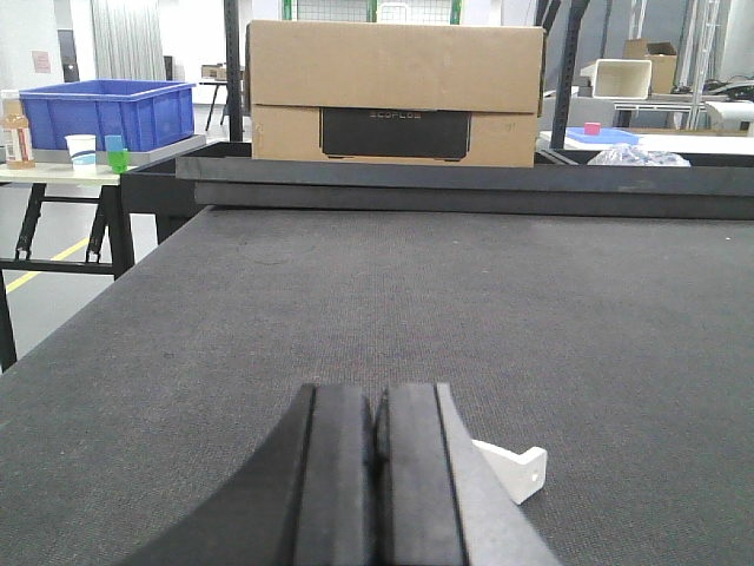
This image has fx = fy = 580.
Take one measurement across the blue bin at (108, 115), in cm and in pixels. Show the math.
Physical span: about 43.7 cm
Edges: (27, 115), (192, 115)
Span in pixels = 192 - 27 = 165 px
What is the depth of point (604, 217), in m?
0.952
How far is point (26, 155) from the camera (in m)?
1.353
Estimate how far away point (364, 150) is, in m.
0.943
